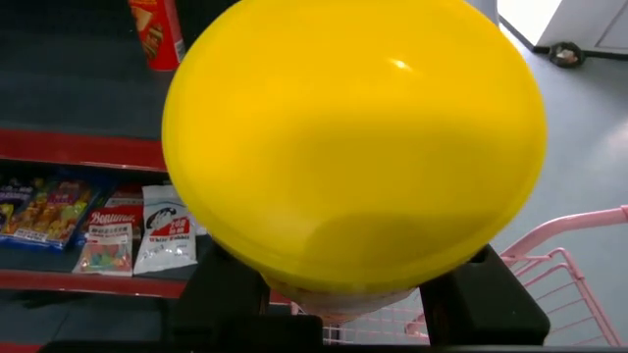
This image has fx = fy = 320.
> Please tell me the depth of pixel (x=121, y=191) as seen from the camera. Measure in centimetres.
Maybe 84.3 centimetres.
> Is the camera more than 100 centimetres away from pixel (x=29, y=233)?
No
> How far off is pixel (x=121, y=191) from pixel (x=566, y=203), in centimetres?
They're about 205.8 centimetres apart.
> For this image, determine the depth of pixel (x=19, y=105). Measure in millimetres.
445 millimetres, roughly.
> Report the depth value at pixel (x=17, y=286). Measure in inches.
I'd estimate 28.5 inches.
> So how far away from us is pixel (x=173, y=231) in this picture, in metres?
The camera is 0.749 metres from pixel (x=173, y=231).
